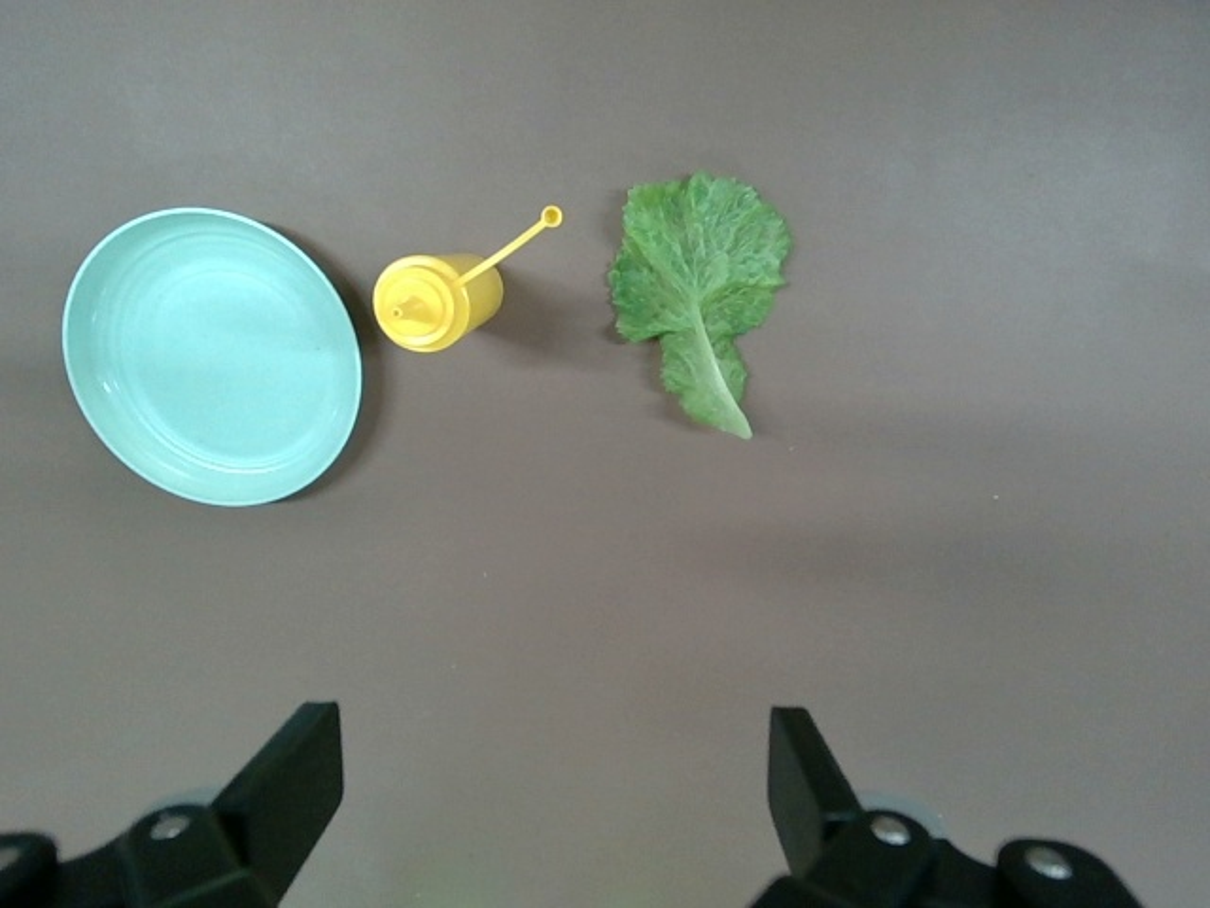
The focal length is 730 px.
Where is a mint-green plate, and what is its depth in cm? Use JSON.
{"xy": [212, 358], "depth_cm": 49.8}
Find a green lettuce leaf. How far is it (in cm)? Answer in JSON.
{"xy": [694, 275], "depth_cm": 46.9}
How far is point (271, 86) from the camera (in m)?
0.460
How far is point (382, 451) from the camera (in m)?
0.522
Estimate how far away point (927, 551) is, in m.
0.533
